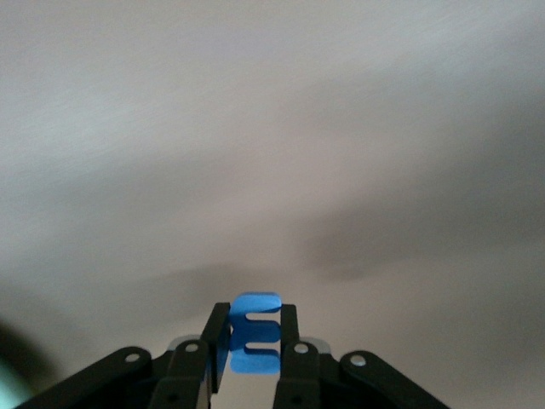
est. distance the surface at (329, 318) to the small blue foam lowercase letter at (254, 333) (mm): 104
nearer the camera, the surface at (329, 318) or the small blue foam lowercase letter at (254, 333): small blue foam lowercase letter at (254, 333)
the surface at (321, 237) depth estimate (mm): 221
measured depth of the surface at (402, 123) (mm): 200
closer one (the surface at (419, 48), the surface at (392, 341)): surface at (419, 48)
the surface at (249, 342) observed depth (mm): 151
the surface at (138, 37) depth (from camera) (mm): 186
